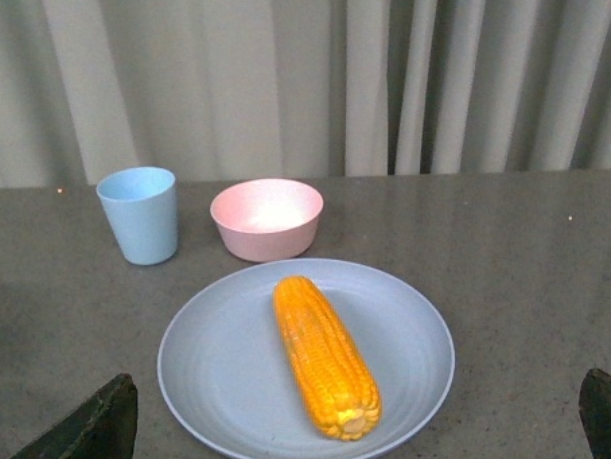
1. The plate @ column 218, row 381 to the corn @ column 323, row 356, how far (millimeters)? Reply in plain English.
distance from the plate @ column 218, row 381 to the corn @ column 323, row 356 is roughly 93 mm
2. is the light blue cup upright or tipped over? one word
Upright
3. Distance of the point at column 330, row 291 from the lens (millimeters)? Reply in plain English.
The point at column 330, row 291 sits 489 mm from the camera.
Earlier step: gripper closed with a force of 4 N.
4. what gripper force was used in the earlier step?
4 N
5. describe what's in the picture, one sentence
A yellow-orange ear of corn lies on a pale blue-grey plate on a dark table, with a light blue cup and a pink bowl behind it, a grey curtain in the background and dark gripper fingers at the lower edges.
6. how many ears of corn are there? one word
One
